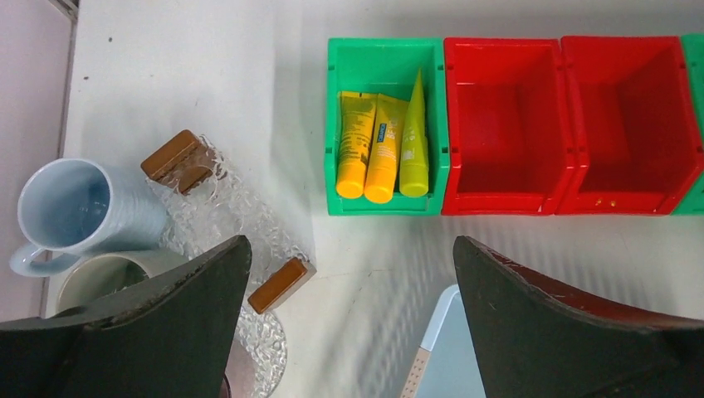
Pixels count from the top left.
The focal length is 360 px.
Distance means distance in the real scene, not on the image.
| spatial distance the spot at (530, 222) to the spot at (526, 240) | 2.2 cm |
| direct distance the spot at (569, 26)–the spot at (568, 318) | 52.6 cm |
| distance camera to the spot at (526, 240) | 40.5 cm |
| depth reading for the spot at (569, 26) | 46.5 cm |
